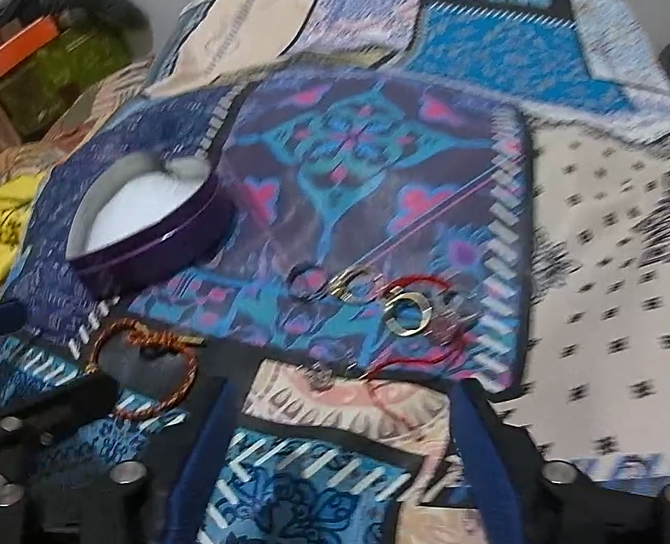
how far apart the spot at pixel <385, 375> and the spot at pixel <292, 320>
I need it in millimeters. Just the number.
53
Depth of the spot at pixel <178, 201> from the viewer? I need it in millimeters. Just the number.
240
So how far away from us is the spot at pixel <517, 345> in this picture? I need it in millimeters. Just the number.
174
